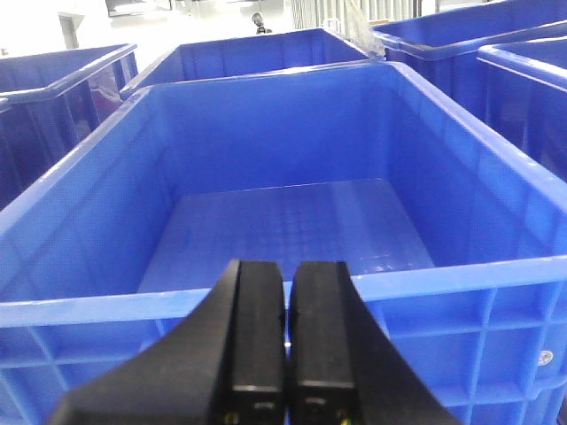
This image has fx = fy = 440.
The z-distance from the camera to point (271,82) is 0.549 m.
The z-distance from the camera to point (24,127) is 0.583 m.
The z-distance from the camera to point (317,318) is 0.091 m.
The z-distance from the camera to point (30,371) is 0.208 m.
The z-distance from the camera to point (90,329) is 0.196 m.
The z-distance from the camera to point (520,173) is 0.248 m.
